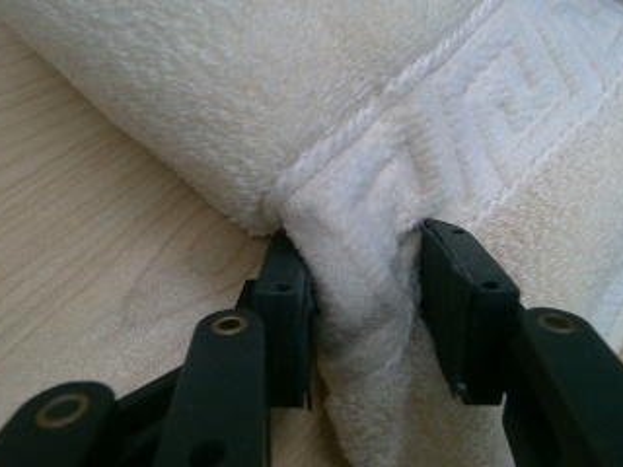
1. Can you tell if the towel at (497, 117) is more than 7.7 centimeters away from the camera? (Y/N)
Y
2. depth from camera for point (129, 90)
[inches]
It's roughly 3.4 inches from the lens.
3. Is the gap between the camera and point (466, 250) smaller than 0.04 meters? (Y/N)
N
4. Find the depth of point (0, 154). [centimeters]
It's 10.9 centimeters away.
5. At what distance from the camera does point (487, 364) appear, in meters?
0.074 meters from the camera.
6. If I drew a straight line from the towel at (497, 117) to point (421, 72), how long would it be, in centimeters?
I get 2.5 centimeters.
